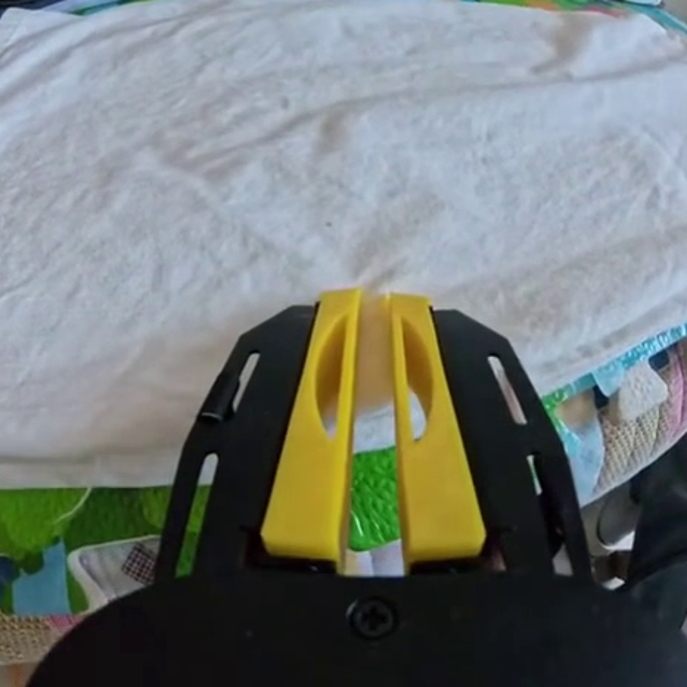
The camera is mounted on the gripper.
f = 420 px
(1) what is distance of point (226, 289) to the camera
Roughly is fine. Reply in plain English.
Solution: Its depth is about 191 millimeters.
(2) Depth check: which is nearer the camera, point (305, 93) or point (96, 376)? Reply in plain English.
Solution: Point (96, 376) sits closer.
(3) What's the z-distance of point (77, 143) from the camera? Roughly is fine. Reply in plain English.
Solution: Depth: 221 millimeters.
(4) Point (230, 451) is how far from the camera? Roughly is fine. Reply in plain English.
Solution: About 80 millimeters from the camera.
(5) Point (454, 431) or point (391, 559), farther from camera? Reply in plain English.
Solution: Farther: point (391, 559)
